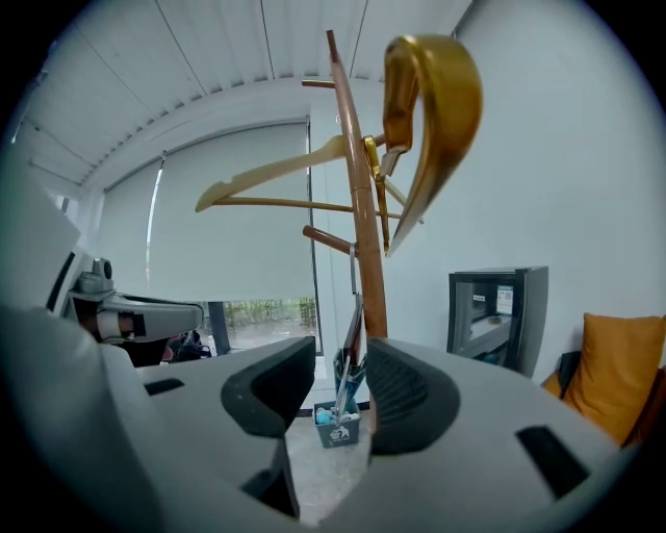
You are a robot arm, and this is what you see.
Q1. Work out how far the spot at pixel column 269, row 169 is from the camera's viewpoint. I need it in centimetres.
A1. 17.6

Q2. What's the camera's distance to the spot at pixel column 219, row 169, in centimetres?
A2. 111.4

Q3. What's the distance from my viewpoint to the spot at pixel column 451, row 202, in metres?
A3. 1.055

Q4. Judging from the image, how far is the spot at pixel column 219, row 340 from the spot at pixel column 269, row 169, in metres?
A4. 1.587

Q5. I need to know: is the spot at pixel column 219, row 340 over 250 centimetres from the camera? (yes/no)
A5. No.

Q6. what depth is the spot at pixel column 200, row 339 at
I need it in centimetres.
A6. 105.7

